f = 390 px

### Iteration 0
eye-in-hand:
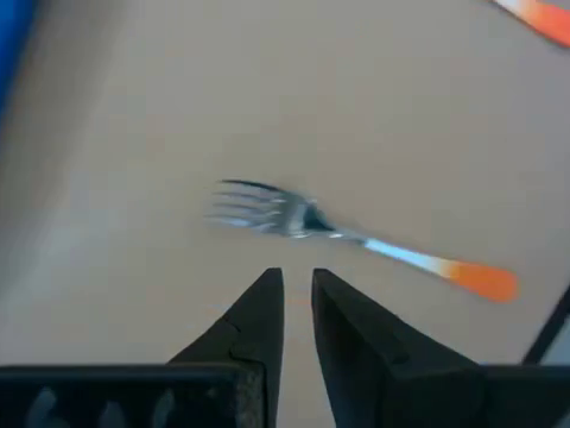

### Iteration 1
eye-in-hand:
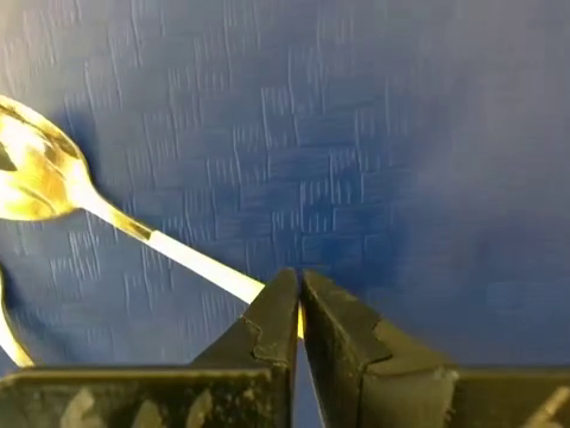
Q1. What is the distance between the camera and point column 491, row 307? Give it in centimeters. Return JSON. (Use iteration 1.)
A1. {"value_cm": 11.3}

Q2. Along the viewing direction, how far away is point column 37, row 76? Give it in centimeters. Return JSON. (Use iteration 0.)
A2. {"value_cm": 19.6}

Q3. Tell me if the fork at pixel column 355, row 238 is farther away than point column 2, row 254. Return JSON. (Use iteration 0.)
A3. {"value": true}

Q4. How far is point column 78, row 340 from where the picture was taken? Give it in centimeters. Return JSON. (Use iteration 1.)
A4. {"value_cm": 11.3}

